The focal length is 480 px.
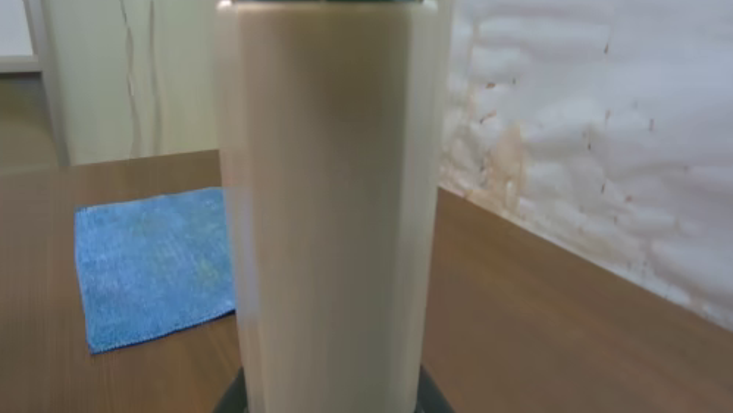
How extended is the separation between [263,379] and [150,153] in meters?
1.391

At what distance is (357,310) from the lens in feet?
0.203

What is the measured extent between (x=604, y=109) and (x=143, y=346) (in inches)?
19.34

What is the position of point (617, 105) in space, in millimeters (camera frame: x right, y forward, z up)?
(249, 503, 101)

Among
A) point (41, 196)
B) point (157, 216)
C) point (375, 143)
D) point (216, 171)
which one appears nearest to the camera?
point (375, 143)

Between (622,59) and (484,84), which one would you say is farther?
(484,84)

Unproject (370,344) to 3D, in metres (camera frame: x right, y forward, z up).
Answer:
(0.001, 0.064, -0.019)

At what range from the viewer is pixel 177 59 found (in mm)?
1265

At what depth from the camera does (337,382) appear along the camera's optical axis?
0.065 m

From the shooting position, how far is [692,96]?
447 mm

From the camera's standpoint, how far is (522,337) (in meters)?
0.407

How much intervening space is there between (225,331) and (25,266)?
24.1 cm

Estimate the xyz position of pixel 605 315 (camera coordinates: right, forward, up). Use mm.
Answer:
(214, 445, -98)

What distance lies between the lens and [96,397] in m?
0.310

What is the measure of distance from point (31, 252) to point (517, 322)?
492mm

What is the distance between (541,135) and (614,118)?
0.087 m

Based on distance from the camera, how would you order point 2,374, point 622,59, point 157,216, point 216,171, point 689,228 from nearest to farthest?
1. point 2,374
2. point 689,228
3. point 622,59
4. point 157,216
5. point 216,171

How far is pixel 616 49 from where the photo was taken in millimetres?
498

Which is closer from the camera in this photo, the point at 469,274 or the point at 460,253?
the point at 469,274

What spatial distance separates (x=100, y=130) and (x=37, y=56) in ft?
0.718

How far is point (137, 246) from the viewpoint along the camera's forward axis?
0.502m

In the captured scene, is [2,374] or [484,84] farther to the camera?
[484,84]

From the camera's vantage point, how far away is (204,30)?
127.3cm
